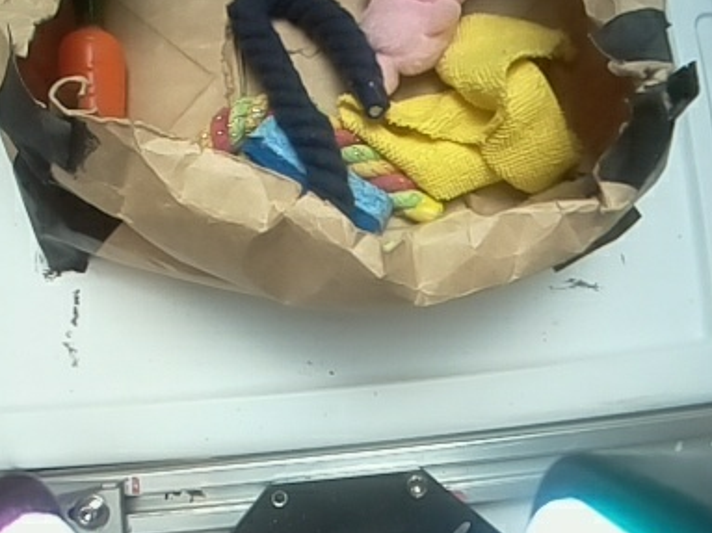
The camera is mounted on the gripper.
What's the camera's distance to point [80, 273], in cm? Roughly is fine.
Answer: It's roughly 28 centimetres from the lens.
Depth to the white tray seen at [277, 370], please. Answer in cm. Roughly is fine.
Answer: Roughly 28 centimetres.
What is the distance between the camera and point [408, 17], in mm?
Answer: 273 millimetres, roughly.
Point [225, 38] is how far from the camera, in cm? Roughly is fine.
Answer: 29 centimetres.
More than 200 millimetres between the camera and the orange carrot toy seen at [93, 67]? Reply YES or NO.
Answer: YES.
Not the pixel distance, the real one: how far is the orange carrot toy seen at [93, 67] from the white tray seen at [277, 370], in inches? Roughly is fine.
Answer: Looks like 6 inches.
